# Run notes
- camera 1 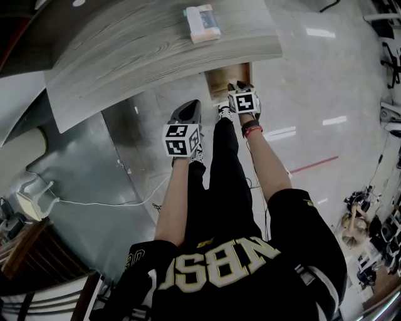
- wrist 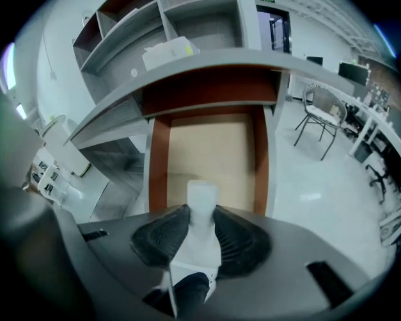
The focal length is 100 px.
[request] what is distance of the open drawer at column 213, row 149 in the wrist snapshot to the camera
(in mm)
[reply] ~173 mm.
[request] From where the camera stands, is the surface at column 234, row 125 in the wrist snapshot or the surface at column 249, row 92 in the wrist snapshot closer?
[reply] The surface at column 249, row 92 in the wrist snapshot.
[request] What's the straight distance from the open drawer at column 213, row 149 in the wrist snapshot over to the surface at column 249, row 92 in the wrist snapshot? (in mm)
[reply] ~106 mm.
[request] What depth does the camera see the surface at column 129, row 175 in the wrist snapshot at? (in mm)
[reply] ~711 mm.
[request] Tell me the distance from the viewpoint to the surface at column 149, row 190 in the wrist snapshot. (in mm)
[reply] ~138 mm.
